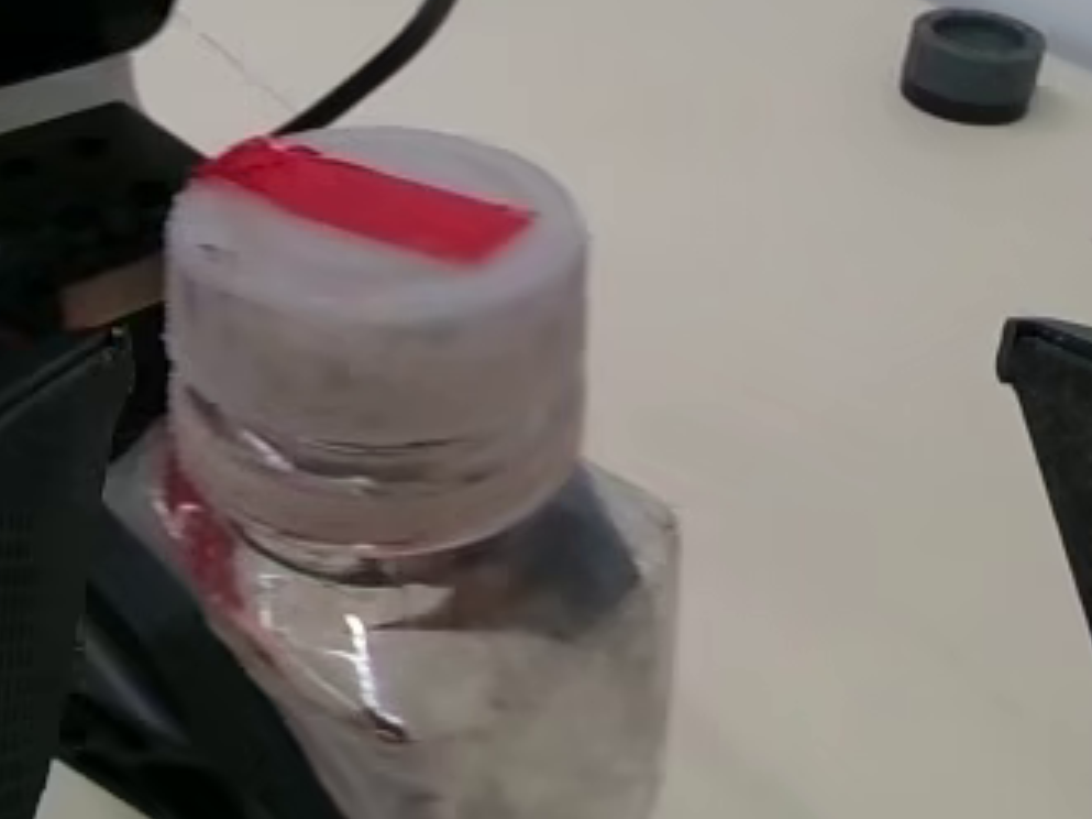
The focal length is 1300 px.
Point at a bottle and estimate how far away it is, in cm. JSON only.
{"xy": [384, 516], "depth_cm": 11.9}
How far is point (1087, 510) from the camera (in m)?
0.091
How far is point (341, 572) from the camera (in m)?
0.123
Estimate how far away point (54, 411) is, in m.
0.086
